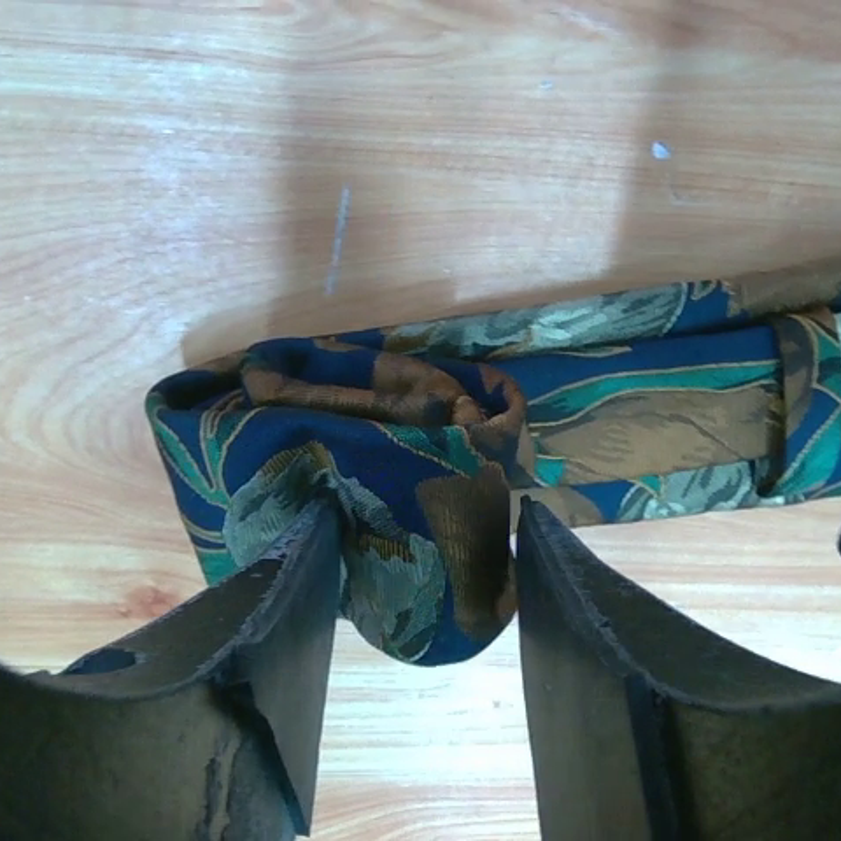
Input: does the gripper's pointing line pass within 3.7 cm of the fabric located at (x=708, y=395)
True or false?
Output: false
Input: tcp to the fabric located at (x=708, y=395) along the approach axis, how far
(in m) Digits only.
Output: 0.033
